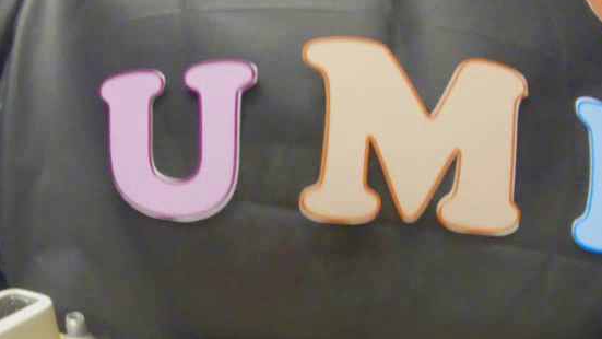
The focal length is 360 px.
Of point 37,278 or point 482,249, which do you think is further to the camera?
point 37,278

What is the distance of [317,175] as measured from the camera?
56.0 centimetres

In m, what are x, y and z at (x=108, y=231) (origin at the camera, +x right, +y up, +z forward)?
(-0.370, -0.123, 0.613)

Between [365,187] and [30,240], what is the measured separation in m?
0.714

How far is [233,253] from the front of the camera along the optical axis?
582 millimetres

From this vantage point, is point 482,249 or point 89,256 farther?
point 89,256

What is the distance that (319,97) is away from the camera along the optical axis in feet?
1.825

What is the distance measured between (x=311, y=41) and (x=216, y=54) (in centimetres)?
16.1

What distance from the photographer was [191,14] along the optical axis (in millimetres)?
599

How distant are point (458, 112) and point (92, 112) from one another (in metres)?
0.649

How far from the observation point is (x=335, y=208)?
55.4 cm

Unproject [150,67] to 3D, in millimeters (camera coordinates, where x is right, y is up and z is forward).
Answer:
(-261, 233, 604)

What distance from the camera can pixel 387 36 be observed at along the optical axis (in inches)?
21.70

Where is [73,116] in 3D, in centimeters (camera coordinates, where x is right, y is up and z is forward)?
(-44.3, 15.3, 62.2)

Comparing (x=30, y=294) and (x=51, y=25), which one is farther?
(x=51, y=25)

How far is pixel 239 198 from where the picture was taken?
0.579 meters

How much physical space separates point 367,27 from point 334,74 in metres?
0.121

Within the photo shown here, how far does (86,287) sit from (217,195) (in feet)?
1.255

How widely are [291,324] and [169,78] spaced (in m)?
0.544

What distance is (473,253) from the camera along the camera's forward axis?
0.523 m

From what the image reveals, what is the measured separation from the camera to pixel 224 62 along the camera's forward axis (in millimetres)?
579
